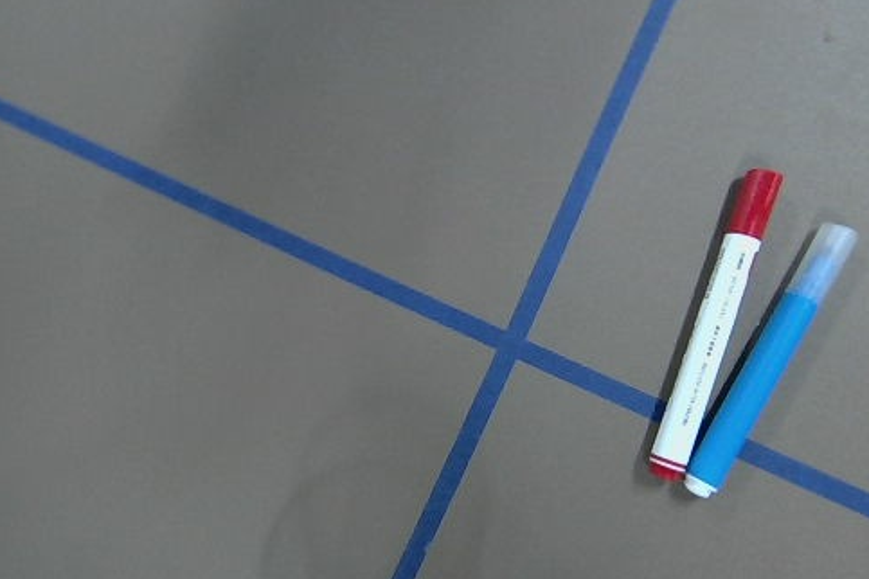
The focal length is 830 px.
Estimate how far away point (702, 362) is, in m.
0.366
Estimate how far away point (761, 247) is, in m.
0.380
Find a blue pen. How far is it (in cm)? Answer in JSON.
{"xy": [833, 243], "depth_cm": 36.5}
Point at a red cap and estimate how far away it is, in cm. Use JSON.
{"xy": [761, 184], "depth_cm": 36.9}
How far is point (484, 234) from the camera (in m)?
0.400
